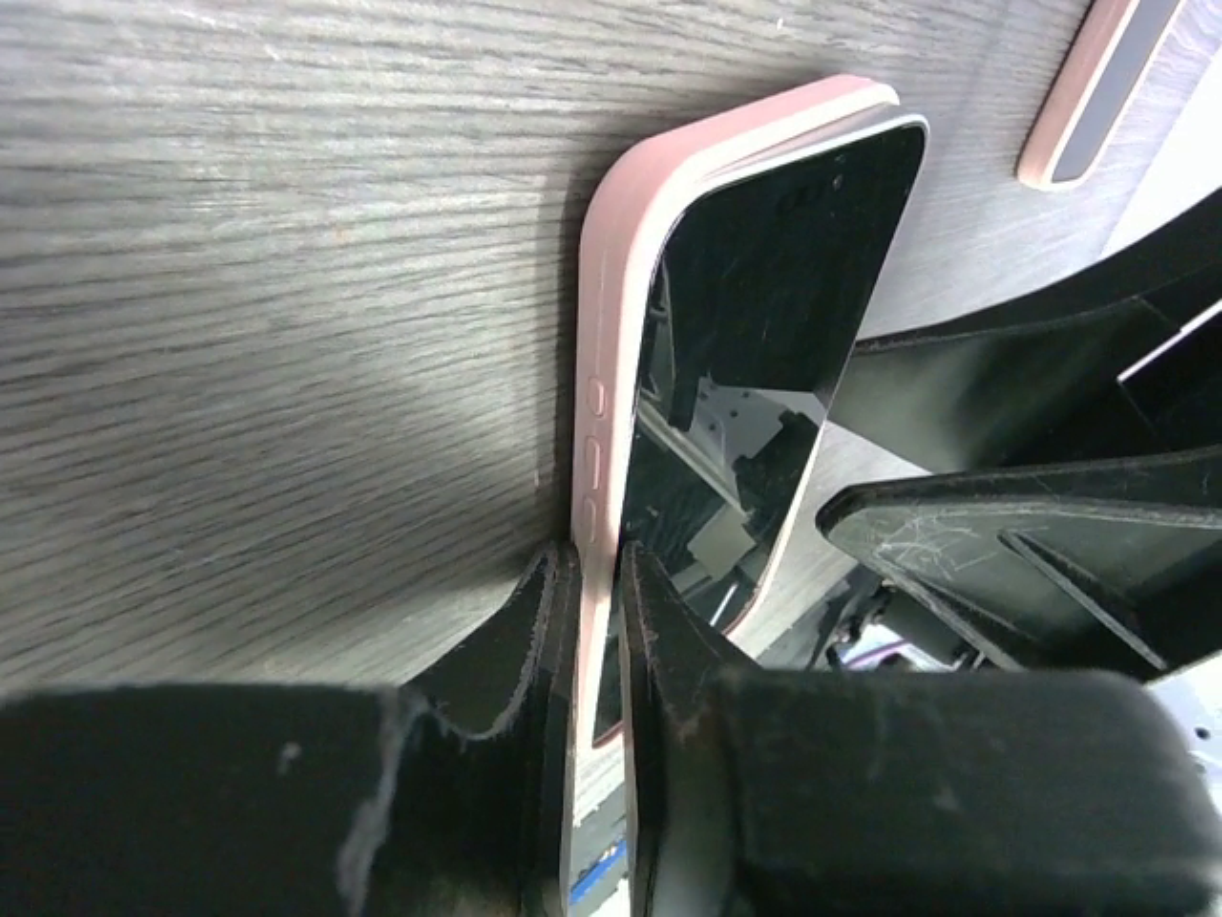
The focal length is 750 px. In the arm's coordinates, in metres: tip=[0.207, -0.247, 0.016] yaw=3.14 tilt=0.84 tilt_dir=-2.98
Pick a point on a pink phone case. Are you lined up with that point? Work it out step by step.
Pink phone case: pixel (676, 167)
Spot straight below the gripper: (568, 534)
Error right in the picture ≈ 0.010 m
Error up in the picture ≈ 0.076 m
Picture right, in the arm's axes = (cos(yaw), sin(yaw)) = (cos(3.14), sin(3.14)) = (-1.000, 0.002)
Picture up, in the arm's axes = (-sin(yaw), cos(yaw)) = (-0.002, -1.000)
Move = error right × picture right + error up × picture up = 0.010 × (-1.000, 0.002) + 0.076 × (-0.002, -1.000) = (-0.010, -0.076) m
Goal = tip + move = (0.207, -0.247) + (-0.010, -0.076) = (0.197, -0.323) m
Distance to move = √((-0.010)² + (-0.076)²) = 0.077 m
Lined up (within 0.02 m)? 0.077 ≥ 0.02, so no
